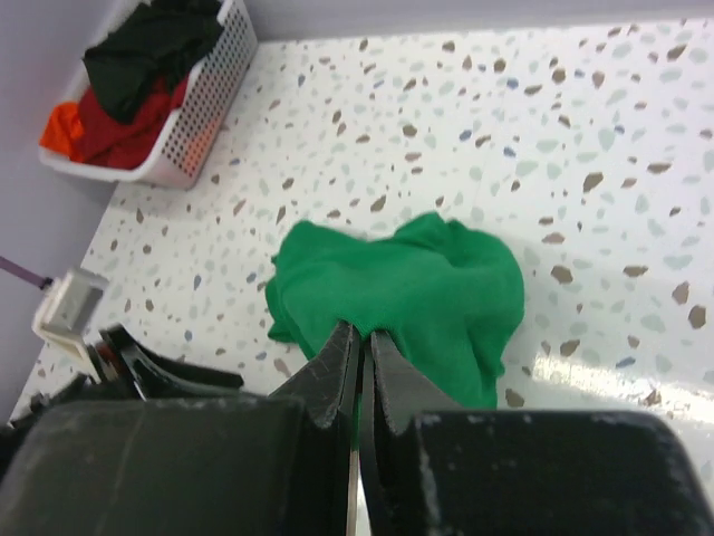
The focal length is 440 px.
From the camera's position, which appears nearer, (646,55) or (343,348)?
(343,348)

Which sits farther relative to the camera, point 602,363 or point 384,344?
point 602,363

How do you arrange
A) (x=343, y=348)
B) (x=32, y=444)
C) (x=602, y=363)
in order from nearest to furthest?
(x=32, y=444) → (x=343, y=348) → (x=602, y=363)

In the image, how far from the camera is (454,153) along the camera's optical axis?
1.662ft

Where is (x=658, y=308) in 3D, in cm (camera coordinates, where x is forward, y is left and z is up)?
(38.2, -25.8, -3.0)

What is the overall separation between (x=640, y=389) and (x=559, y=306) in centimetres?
9.5

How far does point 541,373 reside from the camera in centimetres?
40.1

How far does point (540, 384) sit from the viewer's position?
1.308 ft

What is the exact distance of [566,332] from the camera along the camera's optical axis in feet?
1.326

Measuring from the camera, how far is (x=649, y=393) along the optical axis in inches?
14.37

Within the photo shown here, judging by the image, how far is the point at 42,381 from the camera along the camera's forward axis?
653 millimetres

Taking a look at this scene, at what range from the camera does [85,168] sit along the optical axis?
23.27 inches

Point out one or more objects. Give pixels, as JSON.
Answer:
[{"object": "green t-shirt", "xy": [413, 279]}]

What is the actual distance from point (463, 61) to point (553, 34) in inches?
4.16

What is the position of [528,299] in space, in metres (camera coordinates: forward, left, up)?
(0.426, -0.158, -0.024)

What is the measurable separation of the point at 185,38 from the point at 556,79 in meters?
0.488

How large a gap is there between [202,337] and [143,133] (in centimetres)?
29.9

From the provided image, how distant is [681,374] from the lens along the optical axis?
36.1 cm
